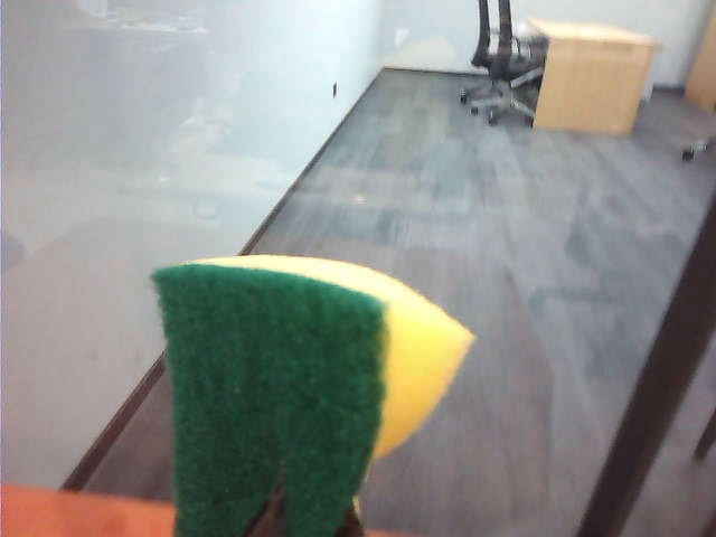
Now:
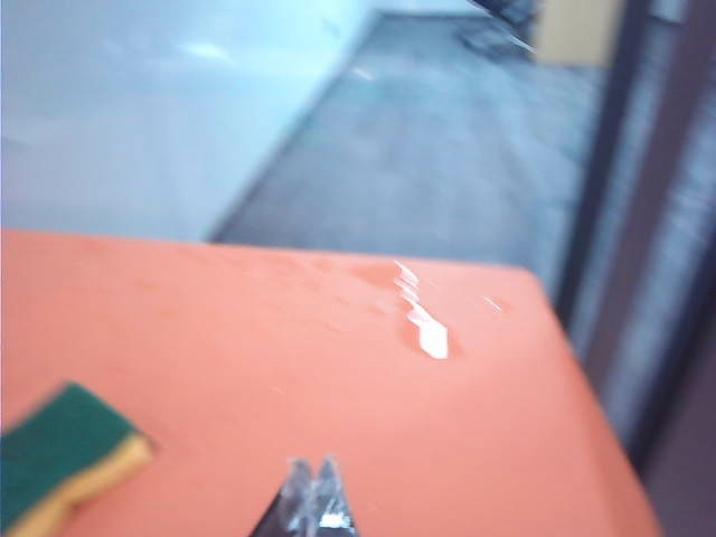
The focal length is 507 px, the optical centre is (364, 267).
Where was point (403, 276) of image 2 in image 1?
out of view
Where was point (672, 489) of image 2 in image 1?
out of view
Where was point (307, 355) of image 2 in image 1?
out of view
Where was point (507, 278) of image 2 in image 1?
out of view
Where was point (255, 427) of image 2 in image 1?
out of view
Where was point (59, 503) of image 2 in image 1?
out of view
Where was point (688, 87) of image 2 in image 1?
out of view
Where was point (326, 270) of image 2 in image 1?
out of view
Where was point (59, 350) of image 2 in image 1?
out of view
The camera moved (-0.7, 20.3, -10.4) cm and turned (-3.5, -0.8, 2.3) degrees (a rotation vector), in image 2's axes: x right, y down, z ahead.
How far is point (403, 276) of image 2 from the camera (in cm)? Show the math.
In image 1: out of view, so can't triangulate
Depth by eye ≈ 49.2 cm
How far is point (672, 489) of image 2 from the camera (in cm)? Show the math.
In image 1: out of view, so can't triangulate
Depth by eye ≈ 58.7 cm
